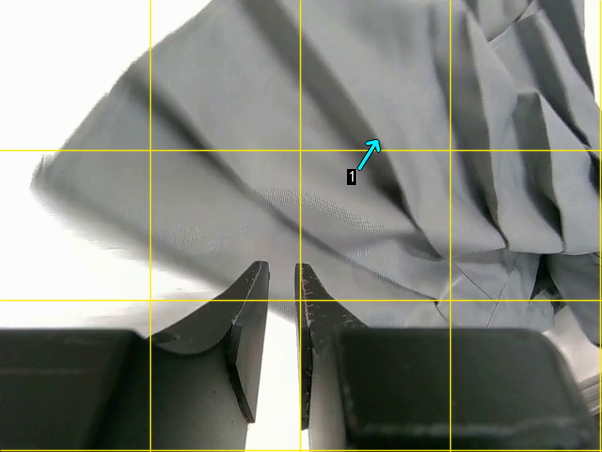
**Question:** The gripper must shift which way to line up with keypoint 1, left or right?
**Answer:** Right

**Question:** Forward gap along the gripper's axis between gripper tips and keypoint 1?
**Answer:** 0.091 meters

